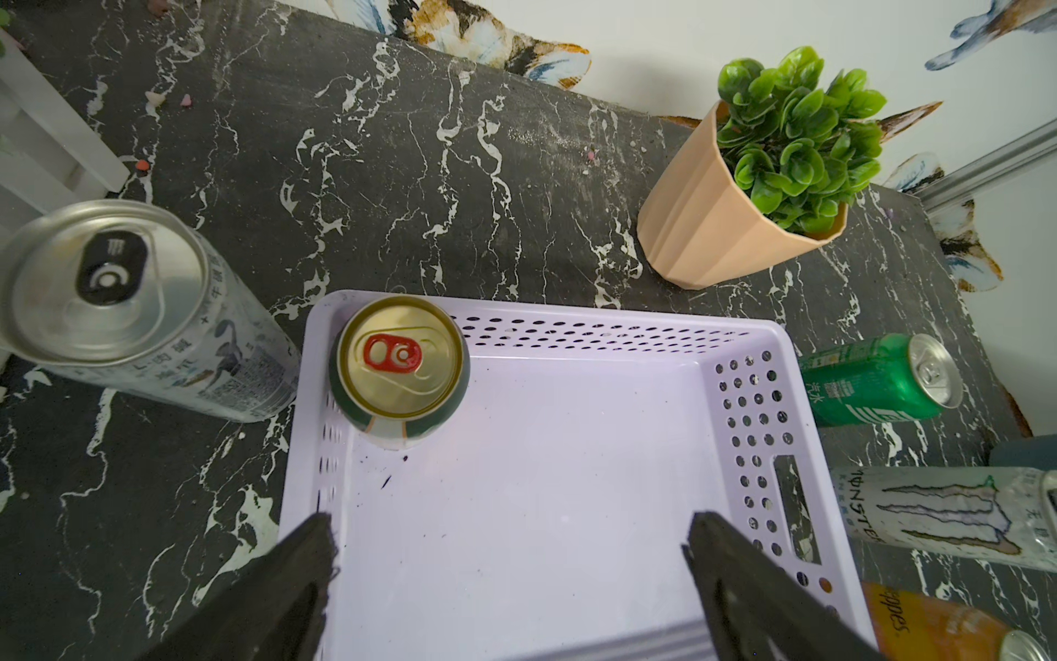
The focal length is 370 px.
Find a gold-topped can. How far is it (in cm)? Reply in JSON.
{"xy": [400, 359], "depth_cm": 16.5}
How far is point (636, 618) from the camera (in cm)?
27.4
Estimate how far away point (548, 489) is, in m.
0.281
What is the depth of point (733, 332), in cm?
29.4
